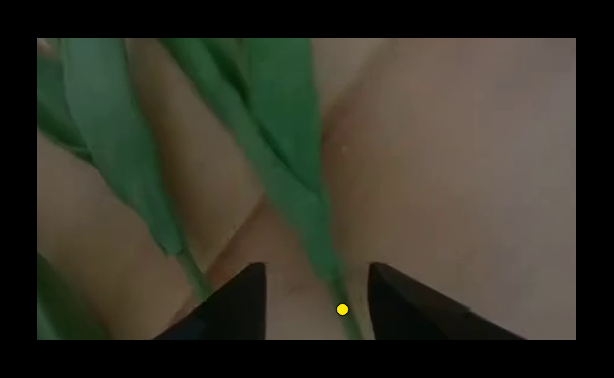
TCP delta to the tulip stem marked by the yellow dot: right: 0.008 m, then down: 0.016 m, then forward: 0.010 m
